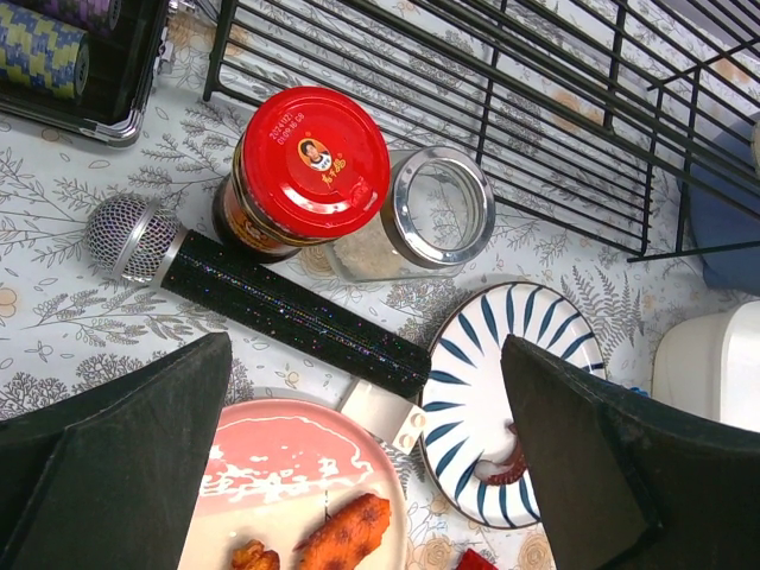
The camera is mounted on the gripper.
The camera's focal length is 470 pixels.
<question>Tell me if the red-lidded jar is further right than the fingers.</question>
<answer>no</answer>
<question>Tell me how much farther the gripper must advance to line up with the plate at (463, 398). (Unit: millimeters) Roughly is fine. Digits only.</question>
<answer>90</answer>
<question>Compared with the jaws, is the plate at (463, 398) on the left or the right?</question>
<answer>right</answer>
